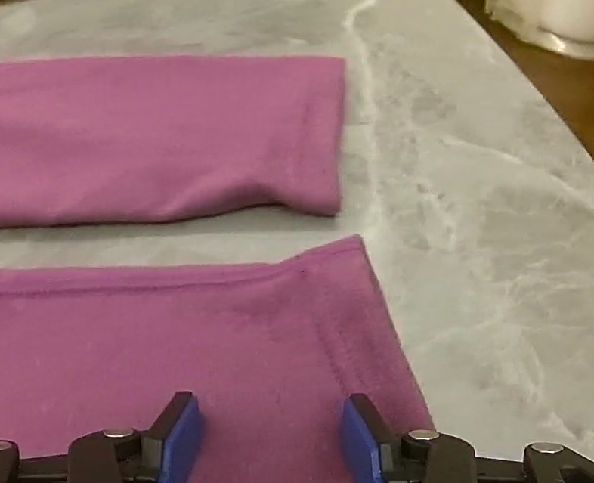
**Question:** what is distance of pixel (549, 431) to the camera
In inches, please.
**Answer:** 6.7 in

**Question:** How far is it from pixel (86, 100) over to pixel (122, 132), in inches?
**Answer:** 1.7 in

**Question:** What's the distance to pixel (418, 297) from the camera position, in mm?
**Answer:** 207 mm

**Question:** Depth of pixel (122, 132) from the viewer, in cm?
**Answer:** 26.3 cm

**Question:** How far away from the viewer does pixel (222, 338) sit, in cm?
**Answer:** 18.7 cm

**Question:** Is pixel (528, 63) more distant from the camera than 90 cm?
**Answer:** yes

